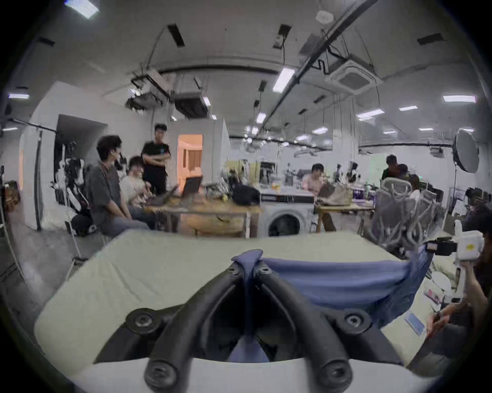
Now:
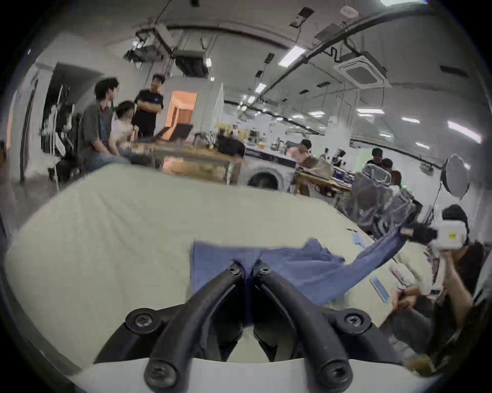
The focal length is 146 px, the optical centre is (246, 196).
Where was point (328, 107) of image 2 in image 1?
[330, 121]
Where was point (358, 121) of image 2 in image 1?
[360, 127]
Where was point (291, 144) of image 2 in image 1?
[304, 172]
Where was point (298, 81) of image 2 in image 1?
[294, 102]
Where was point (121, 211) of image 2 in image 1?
[145, 296]
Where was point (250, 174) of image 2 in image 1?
[269, 221]
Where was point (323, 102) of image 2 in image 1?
[324, 117]
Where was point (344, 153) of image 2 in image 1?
[356, 165]
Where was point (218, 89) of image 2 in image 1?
[222, 126]
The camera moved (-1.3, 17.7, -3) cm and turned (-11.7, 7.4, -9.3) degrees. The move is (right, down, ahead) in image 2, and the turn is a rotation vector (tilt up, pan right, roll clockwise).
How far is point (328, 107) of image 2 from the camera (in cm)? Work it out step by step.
In image 1: (330, 121)
Lens distortion: too large to triangulate
Depth ≈ 563.4 cm
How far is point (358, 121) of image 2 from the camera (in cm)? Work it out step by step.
In image 1: (360, 127)
Lens distortion: too large to triangulate
Depth ≈ 532.3 cm
